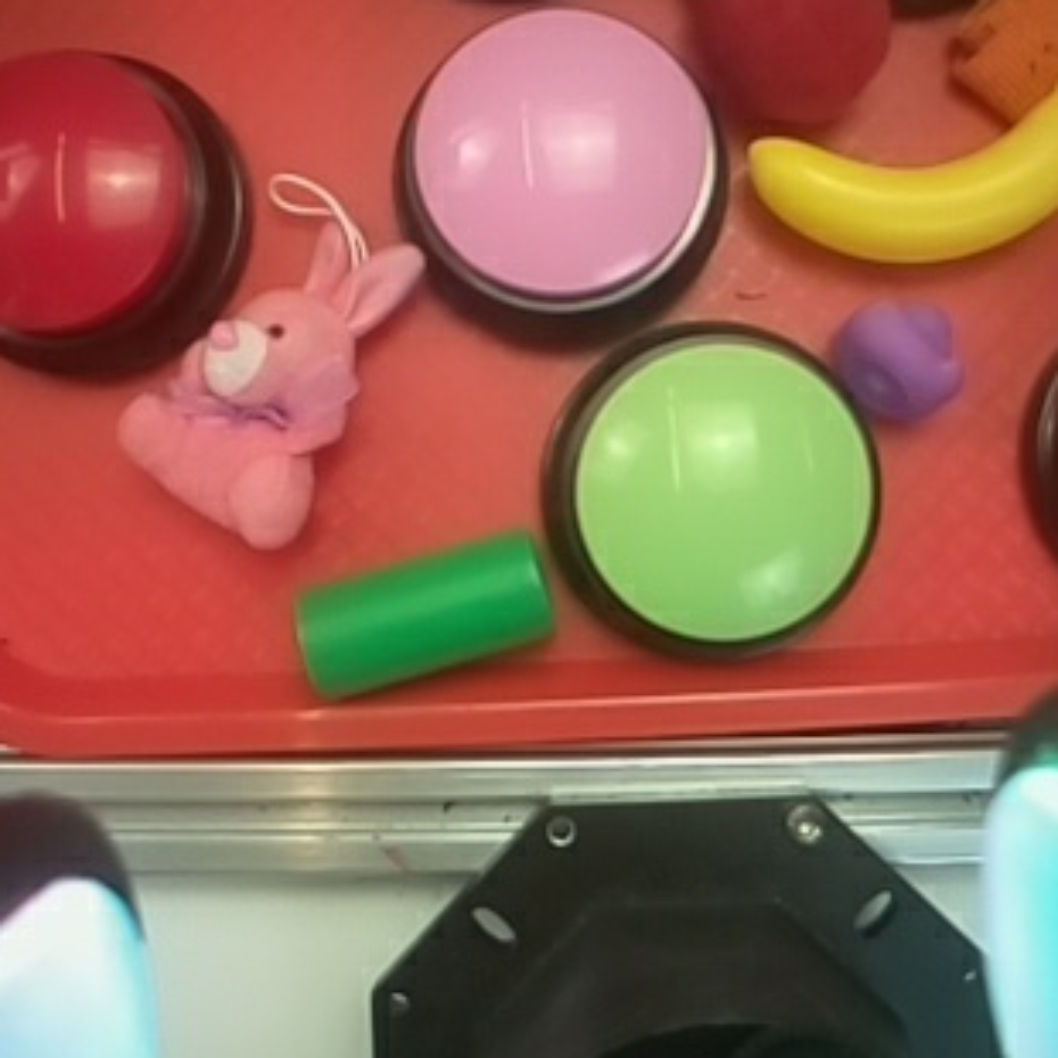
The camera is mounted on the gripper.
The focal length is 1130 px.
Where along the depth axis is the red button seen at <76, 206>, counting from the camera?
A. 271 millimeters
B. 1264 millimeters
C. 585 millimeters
A
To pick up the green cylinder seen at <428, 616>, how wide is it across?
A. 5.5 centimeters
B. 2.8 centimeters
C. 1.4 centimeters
B
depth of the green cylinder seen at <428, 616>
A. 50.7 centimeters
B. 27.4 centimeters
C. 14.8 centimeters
B
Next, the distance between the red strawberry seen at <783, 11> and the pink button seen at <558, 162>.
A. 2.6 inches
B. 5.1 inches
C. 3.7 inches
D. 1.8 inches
A
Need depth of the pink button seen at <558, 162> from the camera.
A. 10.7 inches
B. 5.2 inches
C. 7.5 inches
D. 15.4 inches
A
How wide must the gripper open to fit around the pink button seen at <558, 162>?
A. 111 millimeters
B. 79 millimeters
B
